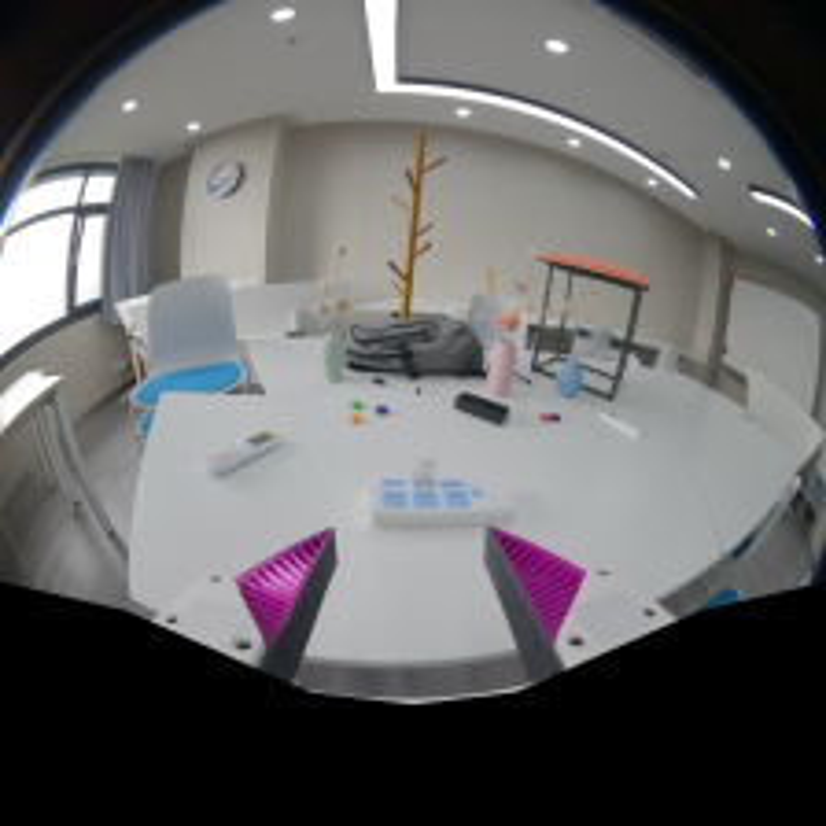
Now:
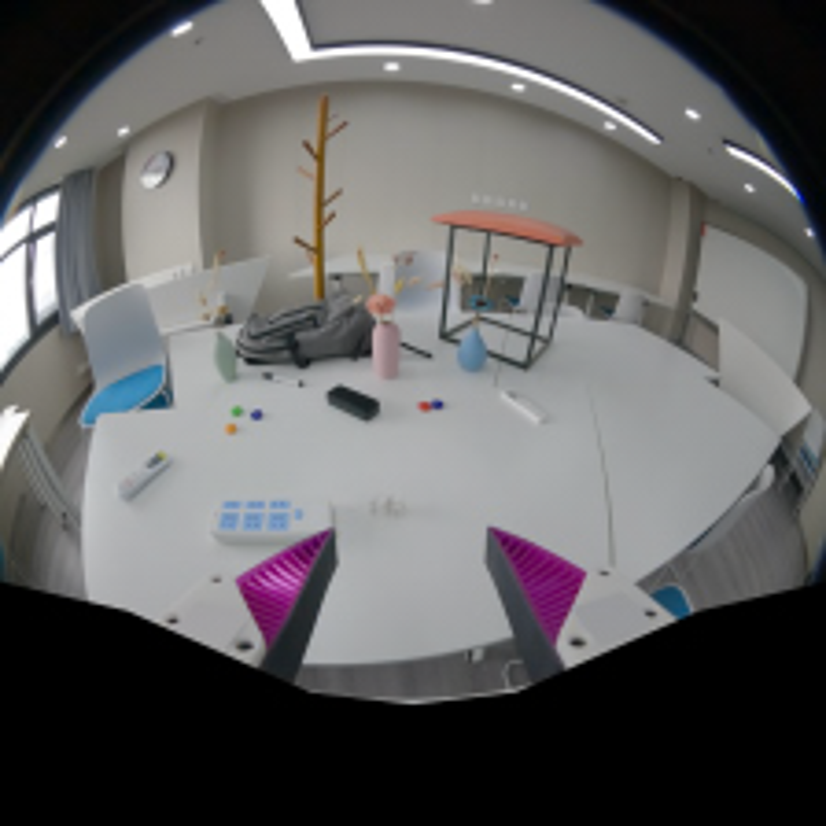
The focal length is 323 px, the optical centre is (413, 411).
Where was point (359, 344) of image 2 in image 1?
[469, 363]
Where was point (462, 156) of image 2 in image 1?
[521, 209]
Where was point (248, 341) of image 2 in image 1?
[356, 345]
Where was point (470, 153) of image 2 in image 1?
[528, 206]
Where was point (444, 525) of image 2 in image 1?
[599, 508]
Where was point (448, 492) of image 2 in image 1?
[592, 483]
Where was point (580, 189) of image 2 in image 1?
[625, 246]
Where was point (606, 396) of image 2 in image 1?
[676, 424]
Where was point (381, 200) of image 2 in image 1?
[445, 246]
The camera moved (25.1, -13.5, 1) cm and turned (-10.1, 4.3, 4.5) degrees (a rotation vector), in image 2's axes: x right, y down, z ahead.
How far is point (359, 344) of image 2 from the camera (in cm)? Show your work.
Same point in image 1: (469, 363)
Lens distortion: small
Without the rotation = (469, 363) rotated by (10.1, -4.3, -4.5) degrees = (440, 300)
Shift in x = 440 − 359 = 81 px
Pixels from centre = 440 − 413 = 27 px
Depth = (focal length × move right − pixels from centre × move ahead) / shift = (323 × 25.1 − 27 × 1) / 81 = (8107.3 − 27) / 81 = 8080.3 / 81 = 99.8 cm
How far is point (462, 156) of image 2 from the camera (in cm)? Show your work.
Same point in image 1: (521, 209)
Lens distortion: too large to triangulate
Estimated depth ≈ 223.7 cm
